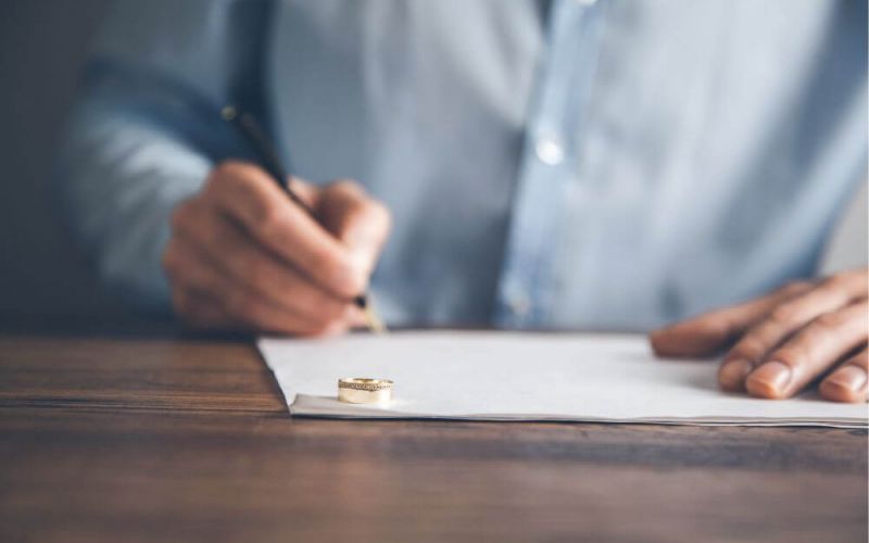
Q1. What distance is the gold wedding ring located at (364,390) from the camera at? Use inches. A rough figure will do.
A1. The depth is 18 in.

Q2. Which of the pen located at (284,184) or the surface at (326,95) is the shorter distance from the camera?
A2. the pen located at (284,184)

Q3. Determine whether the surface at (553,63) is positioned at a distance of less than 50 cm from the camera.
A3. No.

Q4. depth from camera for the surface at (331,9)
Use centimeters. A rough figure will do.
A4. 85 cm.

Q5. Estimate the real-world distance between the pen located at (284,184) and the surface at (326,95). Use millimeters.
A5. approx 206 mm

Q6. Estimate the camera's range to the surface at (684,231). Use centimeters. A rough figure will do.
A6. That's 86 cm.

